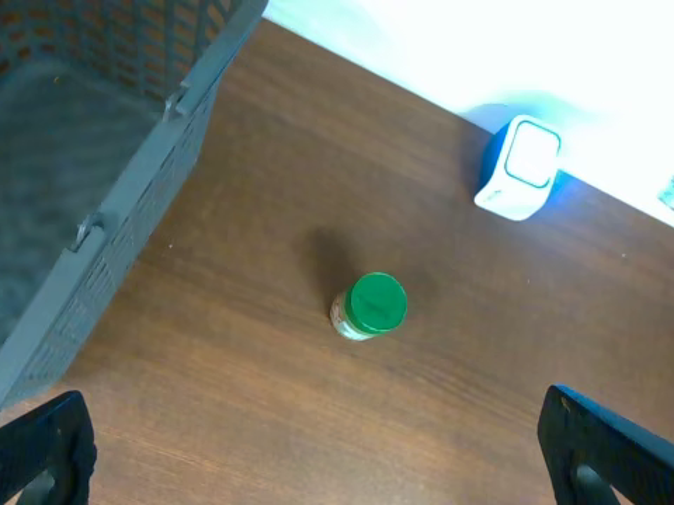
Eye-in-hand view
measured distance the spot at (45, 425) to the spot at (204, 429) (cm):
45
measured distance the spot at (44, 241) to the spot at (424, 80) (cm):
57
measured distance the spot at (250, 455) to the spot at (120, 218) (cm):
34
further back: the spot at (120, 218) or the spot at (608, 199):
spot at (608, 199)
